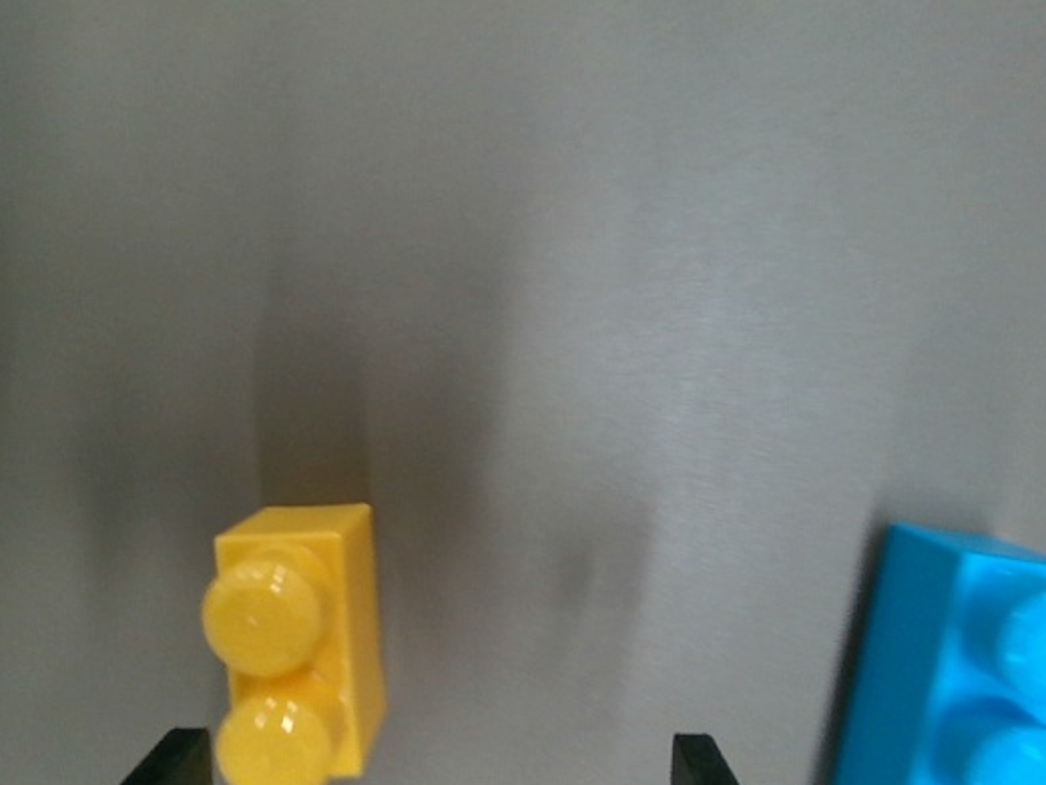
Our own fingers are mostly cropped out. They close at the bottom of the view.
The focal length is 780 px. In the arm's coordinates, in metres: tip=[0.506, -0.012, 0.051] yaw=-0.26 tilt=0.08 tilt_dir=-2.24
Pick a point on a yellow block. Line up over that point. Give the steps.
Yellow block: pixel (300, 667)
Where the gripper would land: (464, 637)
Error right in the image ≈ -0.033 m
Error up in the image ≈ 0.013 m (as if seen from straight overhead; perspective puts the point's pixel below the landing spot)
Image right, in the arm's axes = (cos(yaw), sin(yaw)) = (cos(-0.26), sin(-0.26)) = (0.966, -0.257)
Image up, in the arm's axes = (-sin(yaw), cos(yaw)) = (0.257, 0.966)
Move = error right × image right + error up × image up = -0.033 × (0.966, -0.257) + 0.013 × (0.257, 0.966) = (-0.029, 0.021) m
Target = tip + move = (0.506, -0.012) + (-0.029, 0.021) = (0.477, 0.009) m
Distance to move = √((-0.029)² + 0.021²) = 0.036 m
Lined up before the move (within 0.02 m)? 0.036 ≥ 0.02, so no
